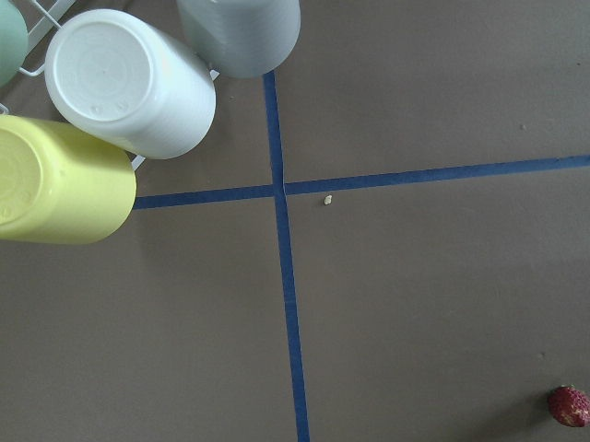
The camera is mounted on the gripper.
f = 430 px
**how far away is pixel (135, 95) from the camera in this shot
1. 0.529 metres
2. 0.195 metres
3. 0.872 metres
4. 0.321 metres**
2

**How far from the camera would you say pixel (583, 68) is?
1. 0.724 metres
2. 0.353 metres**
2

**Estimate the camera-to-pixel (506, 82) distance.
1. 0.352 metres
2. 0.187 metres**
1

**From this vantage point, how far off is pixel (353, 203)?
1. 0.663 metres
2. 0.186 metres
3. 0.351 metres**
3

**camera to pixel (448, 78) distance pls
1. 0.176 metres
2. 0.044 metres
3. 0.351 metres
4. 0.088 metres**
3

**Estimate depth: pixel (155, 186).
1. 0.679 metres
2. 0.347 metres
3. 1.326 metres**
2

